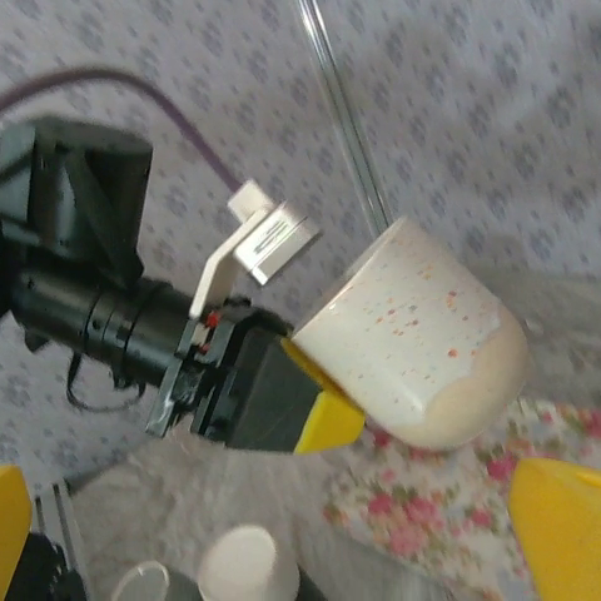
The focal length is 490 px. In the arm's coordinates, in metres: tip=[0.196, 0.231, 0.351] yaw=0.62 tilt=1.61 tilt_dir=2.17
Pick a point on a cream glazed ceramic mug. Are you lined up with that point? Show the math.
Cream glazed ceramic mug: at (426, 349)
Going straight down, the gripper lands: below the picture
Gap right in the picture ≈ 0.053 m
Gap up in the picture ≈ 0.118 m
Picture right, in the arm's axes = (cos(yaw), sin(yaw)) = (cos(0.62), sin(0.62)) = (0.814, 0.581)
Picture up, in the arm's axes = (-sin(yaw), cos(yaw)) = (-0.581, 0.814)
Move = gap right · picture right + gap up · picture up = 0.053 · (0.814, 0.581) + 0.118 · (-0.581, 0.814) = (-0.025, 0.127) m
Goal = tip + move = (0.196, 0.231) + (-0.025, 0.127) = (0.171, 0.358) m
Distance to move = √((-0.025)² + 0.127²) = 0.129 m
Lined up (within 0.02 m)? 0.129 ≥ 0.02, so no
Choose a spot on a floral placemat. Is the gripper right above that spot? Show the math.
Floral placemat: at (431, 510)
Going straight down, the gripper lands: below the picture
Gap right in the picture ≈ 0.031 m
Gap up in the picture ≈ 0.268 m
Picture right, in the arm's axes = (cos(yaw), sin(yaw)) = (cos(0.62), sin(0.62)) = (0.814, 0.581)
Picture up, in the arm's axes = (-sin(yaw), cos(yaw)) = (-0.581, 0.814)
Move = gap right · picture right + gap up · picture up = 0.031 · (0.814, 0.581) + 0.268 · (-0.581, 0.814) = (-0.130, 0.236) m
Goal = tip + move = (0.196, 0.231) + (-0.130, 0.236) = (0.066, 0.467) m
Distance to move = √((-0.130)² + 0.236²) = 0.269 m
Lined up (within 0.02 m)? 0.269 ≥ 0.02, so no
